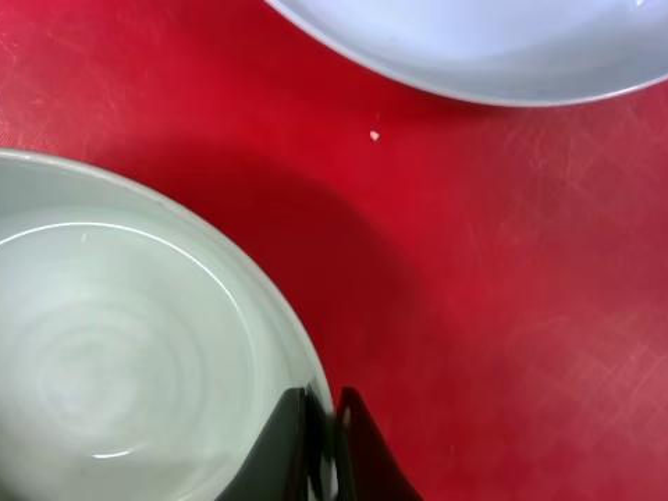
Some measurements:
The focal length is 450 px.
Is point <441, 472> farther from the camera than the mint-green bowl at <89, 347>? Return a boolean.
True

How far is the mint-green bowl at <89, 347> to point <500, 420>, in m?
0.123

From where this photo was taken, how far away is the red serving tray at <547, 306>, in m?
0.137

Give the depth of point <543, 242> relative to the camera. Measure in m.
0.134

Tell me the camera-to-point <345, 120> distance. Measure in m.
0.120

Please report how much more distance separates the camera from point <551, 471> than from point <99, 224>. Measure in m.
0.035

